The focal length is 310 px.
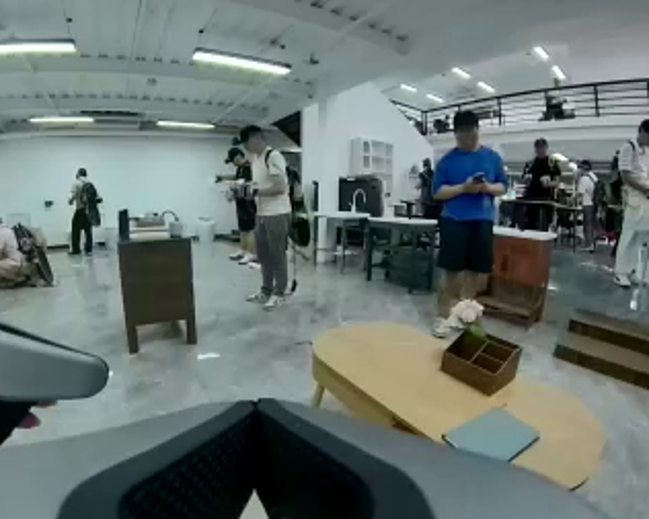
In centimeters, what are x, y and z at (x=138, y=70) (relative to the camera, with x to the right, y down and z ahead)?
(-225.9, -243.8, 306.6)

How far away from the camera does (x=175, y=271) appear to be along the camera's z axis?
1.76 m

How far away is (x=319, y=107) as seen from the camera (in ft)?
15.03

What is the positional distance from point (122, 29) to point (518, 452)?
13.546 feet

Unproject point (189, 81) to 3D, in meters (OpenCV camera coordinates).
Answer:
(-1.912, -2.700, 3.905)

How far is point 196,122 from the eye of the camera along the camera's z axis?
16.449 feet

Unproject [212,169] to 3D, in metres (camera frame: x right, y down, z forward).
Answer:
(-2.079, -1.731, 5.435)

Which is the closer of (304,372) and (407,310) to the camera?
(304,372)

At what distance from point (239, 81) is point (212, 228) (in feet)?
8.93

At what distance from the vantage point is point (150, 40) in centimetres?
263.1

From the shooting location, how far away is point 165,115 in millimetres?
4723

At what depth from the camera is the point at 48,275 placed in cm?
280.8

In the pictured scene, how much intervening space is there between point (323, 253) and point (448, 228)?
2.85 metres

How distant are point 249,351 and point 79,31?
360.2 cm

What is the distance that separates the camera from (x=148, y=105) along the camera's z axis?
14.335 feet

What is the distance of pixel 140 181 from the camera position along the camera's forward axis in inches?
191.53

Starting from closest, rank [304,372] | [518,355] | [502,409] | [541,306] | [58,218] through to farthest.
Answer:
1. [502,409]
2. [518,355]
3. [304,372]
4. [541,306]
5. [58,218]

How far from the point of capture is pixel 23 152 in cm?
374.7

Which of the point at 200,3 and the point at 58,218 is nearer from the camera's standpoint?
the point at 200,3

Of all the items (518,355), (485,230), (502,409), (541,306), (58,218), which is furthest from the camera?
(58,218)

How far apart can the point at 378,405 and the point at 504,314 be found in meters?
2.31

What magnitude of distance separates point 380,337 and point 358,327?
0.13 metres

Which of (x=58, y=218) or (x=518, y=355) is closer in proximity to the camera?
(x=518, y=355)
